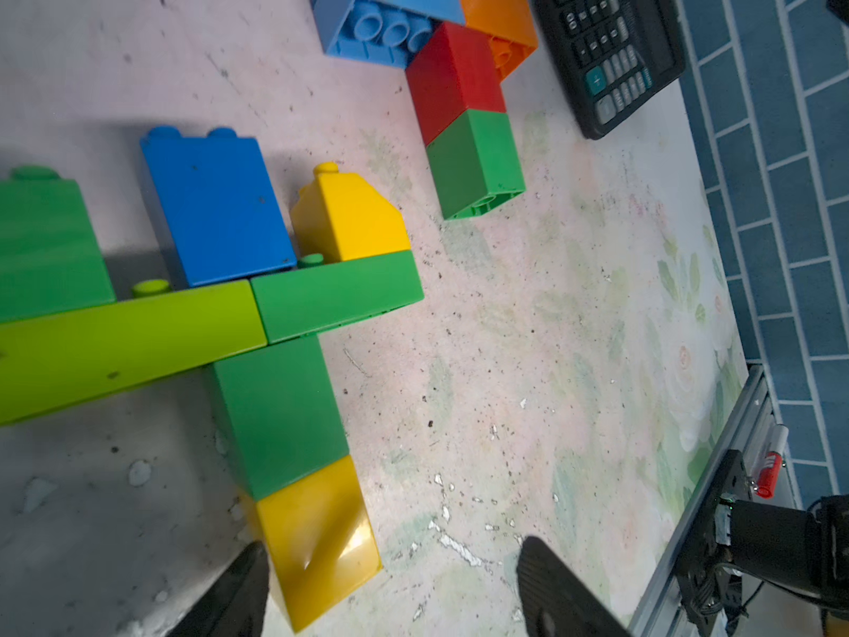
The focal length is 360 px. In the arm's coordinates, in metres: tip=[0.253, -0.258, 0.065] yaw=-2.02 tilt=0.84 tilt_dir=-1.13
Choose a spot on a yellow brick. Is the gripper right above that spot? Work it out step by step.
Yellow brick: at (347, 224)
Spot straight below the gripper: (348, 518)
Gap right in the image: about -0.004 m
Gap up in the image: about 0.093 m
Image right, in the arm's axes = (cos(yaw), sin(yaw)) = (cos(-2.02), sin(-2.02)) = (-0.434, -0.901)
Image up, in the arm's axes = (-sin(yaw), cos(yaw)) = (0.901, -0.434)
Move = gap right * image right + gap up * image up = -0.004 * (-0.434, -0.901) + 0.093 * (0.901, -0.434) = (0.086, -0.037) m
Goal = tip + move = (0.253, -0.258) + (0.086, -0.037) = (0.339, -0.295) m
Length of the move = sqrt(0.086^2 + (-0.037)^2) = 0.094 m
Lined up (within 0.02 m)? 0.094 >= 0.02, so no
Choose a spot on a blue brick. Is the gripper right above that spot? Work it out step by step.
Blue brick: at (216, 215)
Spot straight below the gripper: (348, 518)
Gap right in the image: about -0.045 m
Gap up in the image: about 0.084 m
Image right, in the arm's axes = (cos(yaw), sin(yaw)) = (cos(-2.02), sin(-2.02)) = (-0.434, -0.901)
Image up, in the arm's axes = (-sin(yaw), cos(yaw)) = (0.901, -0.434)
Move = gap right * image right + gap up * image up = -0.045 * (-0.434, -0.901) + 0.084 * (0.901, -0.434) = (0.095, 0.004) m
Goal = tip + move = (0.253, -0.258) + (0.095, 0.004) = (0.348, -0.254) m
Length of the move = sqrt(0.095^2 + 0.004^2) = 0.095 m
Lined up (within 0.02 m)? 0.095 >= 0.02, so no
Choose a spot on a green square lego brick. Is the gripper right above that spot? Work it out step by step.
Green square lego brick: at (471, 155)
Spot straight below the gripper: (348, 518)
Gap right in the image: about 0.062 m
Gap up in the image: about 0.143 m
Image right, in the arm's axes = (cos(yaw), sin(yaw)) = (cos(-2.02), sin(-2.02)) = (-0.434, -0.901)
Image up, in the arm's axes = (-sin(yaw), cos(yaw)) = (0.901, -0.434)
Move = gap right * image right + gap up * image up = 0.062 * (-0.434, -0.901) + 0.143 * (0.901, -0.434) = (0.102, -0.118) m
Goal = tip + move = (0.253, -0.258) + (0.102, -0.118) = (0.355, -0.376) m
Length of the move = sqrt(0.102^2 + (-0.118)^2) = 0.156 m
Lined up (within 0.02 m)? 0.156 >= 0.02, so no
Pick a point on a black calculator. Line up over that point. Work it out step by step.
Black calculator: at (613, 41)
Spot straight below the gripper: (348, 518)
Gap right in the image: about 0.233 m
Gap up in the image: about 0.304 m
Image right, in the arm's axes = (cos(yaw), sin(yaw)) = (cos(-2.02), sin(-2.02)) = (-0.434, -0.901)
Image up, in the arm's axes = (-sin(yaw), cos(yaw)) = (0.901, -0.434)
Move = gap right * image right + gap up * image up = 0.233 * (-0.434, -0.901) + 0.304 * (0.901, -0.434) = (0.173, -0.342) m
Goal = tip + move = (0.253, -0.258) + (0.173, -0.342) = (0.426, -0.600) m
Length of the move = sqrt(0.173^2 + (-0.342)^2) = 0.383 m
Lined up already (within 0.02 m)? 0.383 >= 0.02, so no
